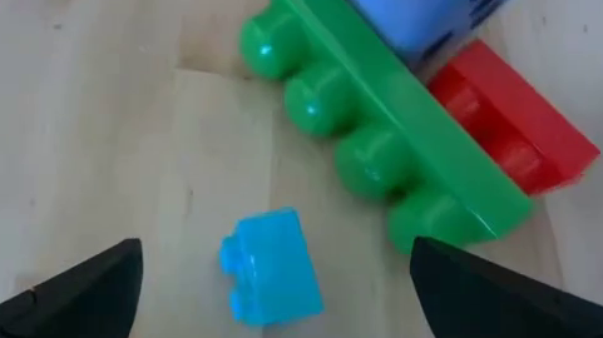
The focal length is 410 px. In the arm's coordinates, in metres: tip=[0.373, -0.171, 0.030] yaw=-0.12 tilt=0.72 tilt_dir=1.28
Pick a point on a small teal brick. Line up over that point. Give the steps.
Small teal brick: at (273, 297)
Where the gripper would land: (271, 260)
Error right in the image: about 0.000 m
Error up in the image: about -0.011 m
Image right, in the arm's axes = (cos(yaw), sin(yaw)) = (cos(-0.12), sin(-0.12)) = (0.993, -0.120)
Image up, in the arm's axes = (-sin(yaw), cos(yaw)) = (0.120, 0.993)
Move = error right * image right + error up * image up = 0.000 * (0.993, -0.120) + (-0.011) * (0.120, 0.993) = (-0.001, -0.011) m
New position = tip + move = (0.373, -0.171) + (-0.001, -0.011) = (0.372, -0.182) m
Distance to move = sqrt((-0.001)^2 + (-0.011)^2) = 0.011 m
Already lined up (within 0.02 m)? 0.011 < 0.02, so yes
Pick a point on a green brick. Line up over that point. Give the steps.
Green brick: at (410, 160)
Where the gripper would land: (271, 260)
Error right in the image: about 0.054 m
Error up in the image: about 0.038 m
Image right, in the arm's axes = (cos(yaw), sin(yaw)) = (cos(-0.12), sin(-0.12)) = (0.993, -0.120)
Image up, in the arm's axes = (-sin(yaw), cos(yaw)) = (0.120, 0.993)
Move = error right * image right + error up * image up = 0.054 * (0.993, -0.120) + 0.038 * (0.120, 0.993) = (0.058, 0.031) m
New position = tip + move = (0.373, -0.171) + (0.058, 0.031) = (0.431, -0.140) m
Distance to move = sqrt(0.058^2 + 0.031^2) = 0.066 m
Already lined up (within 0.02 m)? 0.066 >= 0.02, so no
